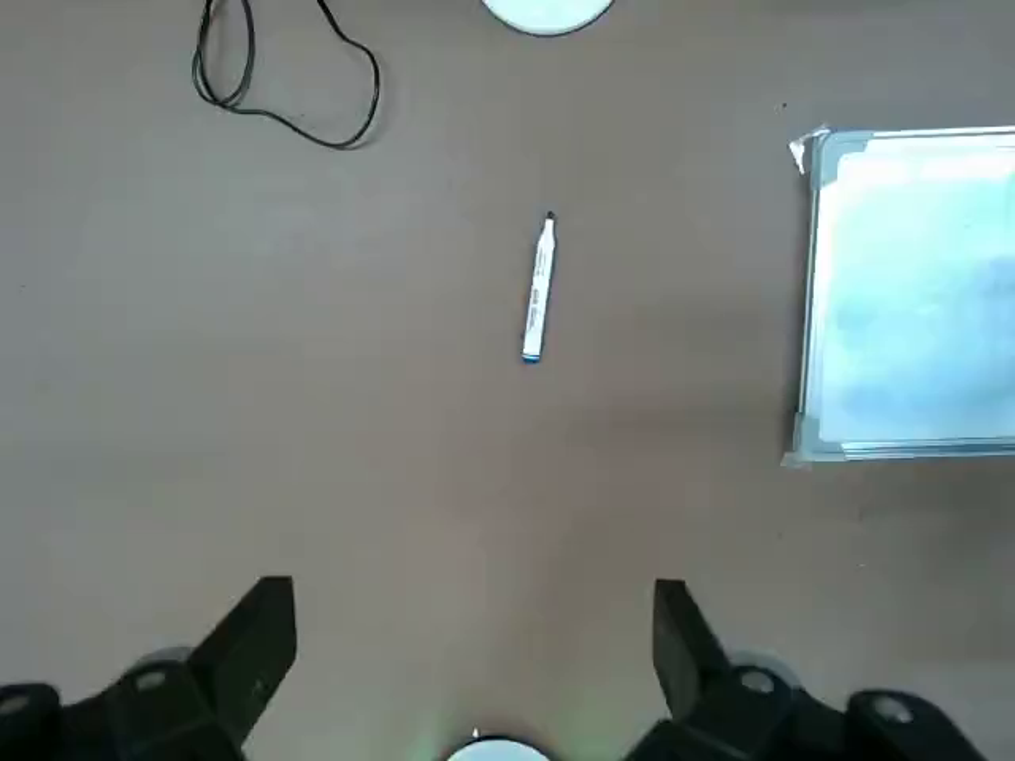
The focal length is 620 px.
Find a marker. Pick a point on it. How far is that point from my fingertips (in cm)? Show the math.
Where the fingertips would meet: pixel (477, 588), depth ≈ 15.6 cm
Marker: pixel (547, 238), depth ≈ 55.7 cm
Ahead = object depth - fingertip depth = 55.7 - 15.6 = 40.1 cm
Right of the fingertips ≈ 4.2 cm
Down from the fingertips ≈ -18.7 cm
Distance = sqrt(ahead^2 + right^2 + down^2) = sqrt(40.1^2 + 4.2^2 + (-18.7)^2) = 44.4 cm
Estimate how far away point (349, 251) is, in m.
0.568
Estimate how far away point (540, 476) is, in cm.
60.7
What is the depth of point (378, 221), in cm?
56.2
